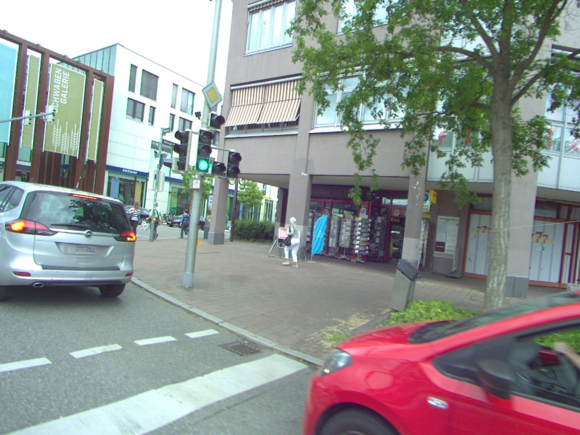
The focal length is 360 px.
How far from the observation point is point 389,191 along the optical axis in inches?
640

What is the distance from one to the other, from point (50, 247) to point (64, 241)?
0.17 meters

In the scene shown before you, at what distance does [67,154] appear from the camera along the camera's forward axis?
1305 inches

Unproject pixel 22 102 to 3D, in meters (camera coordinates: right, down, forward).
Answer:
(-21.80, -8.99, 30.03)

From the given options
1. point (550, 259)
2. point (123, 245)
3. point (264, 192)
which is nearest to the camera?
point (123, 245)

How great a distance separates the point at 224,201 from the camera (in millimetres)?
17103

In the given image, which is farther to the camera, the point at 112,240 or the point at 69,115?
the point at 69,115

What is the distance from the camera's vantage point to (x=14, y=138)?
97.7 feet

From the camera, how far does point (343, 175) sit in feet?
43.7

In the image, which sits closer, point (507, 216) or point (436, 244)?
point (507, 216)

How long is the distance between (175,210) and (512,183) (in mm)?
44442

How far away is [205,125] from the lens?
7560 millimetres

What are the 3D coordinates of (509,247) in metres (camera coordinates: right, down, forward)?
(3.21, 0.42, 5.12)

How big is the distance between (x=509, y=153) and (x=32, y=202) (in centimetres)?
672

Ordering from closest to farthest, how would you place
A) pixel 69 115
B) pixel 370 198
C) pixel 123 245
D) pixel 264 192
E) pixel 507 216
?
pixel 507 216, pixel 123 245, pixel 370 198, pixel 69 115, pixel 264 192

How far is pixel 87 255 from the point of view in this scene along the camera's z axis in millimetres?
5137

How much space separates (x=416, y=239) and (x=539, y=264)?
5.65 meters

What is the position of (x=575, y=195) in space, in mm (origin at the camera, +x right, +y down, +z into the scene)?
(9495, -714, 11686)

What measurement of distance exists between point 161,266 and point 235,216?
39.9ft

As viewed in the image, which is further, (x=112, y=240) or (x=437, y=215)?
(x=437, y=215)

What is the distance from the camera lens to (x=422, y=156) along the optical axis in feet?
28.0

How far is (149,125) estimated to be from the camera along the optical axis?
1646 inches

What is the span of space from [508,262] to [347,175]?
859 centimetres
